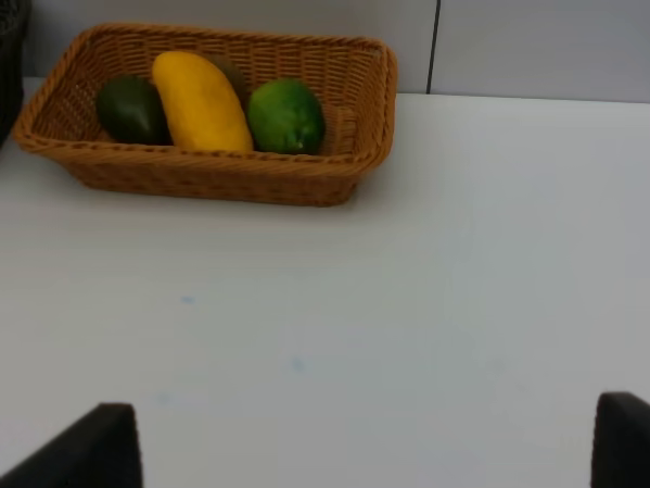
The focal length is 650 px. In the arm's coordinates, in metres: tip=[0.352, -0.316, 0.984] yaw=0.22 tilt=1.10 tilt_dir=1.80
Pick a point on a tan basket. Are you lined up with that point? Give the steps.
Tan basket: at (217, 178)
Going straight down, the gripper lands: below the picture
Offset right in the picture ≈ -0.106 m
Offset up in the picture ≈ 0.330 m
Picture right, in the arm's axes = (cos(yaw), sin(yaw)) = (cos(0.22), sin(0.22)) = (0.976, 0.218)
Picture up, in the arm's axes = (-sin(yaw), cos(yaw)) = (-0.218, 0.976)
Move = offset right × picture right + offset up × picture up = -0.106 × (0.976, 0.218) + 0.330 × (-0.218, 0.976) = (-0.175, 0.299) m
Target = tip + move = (0.352, -0.316) + (-0.175, 0.299) = (0.177, -0.017) m
Distance to move = √((-0.175)² + 0.299²) = 0.346 m
Lined up (within 0.02 m)? 0.346 ≥ 0.02, so no
